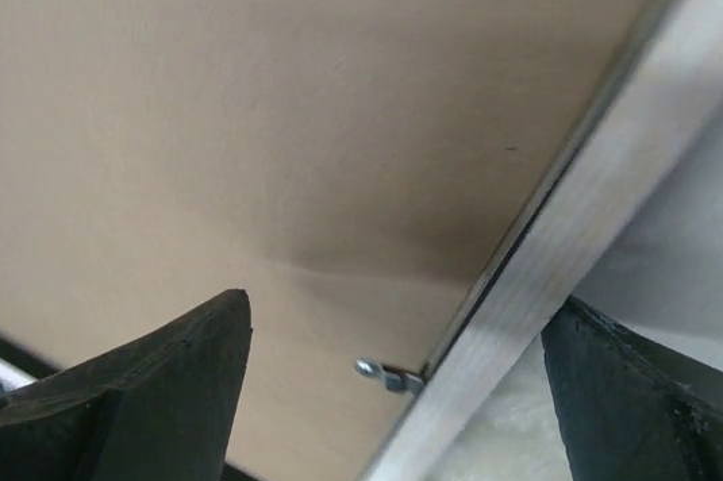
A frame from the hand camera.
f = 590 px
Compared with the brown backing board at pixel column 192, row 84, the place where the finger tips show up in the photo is lower.
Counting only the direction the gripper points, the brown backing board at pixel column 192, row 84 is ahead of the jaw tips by 4.4 centimetres.
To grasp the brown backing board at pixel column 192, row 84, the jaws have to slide left.
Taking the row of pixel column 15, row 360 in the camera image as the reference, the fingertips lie above it.
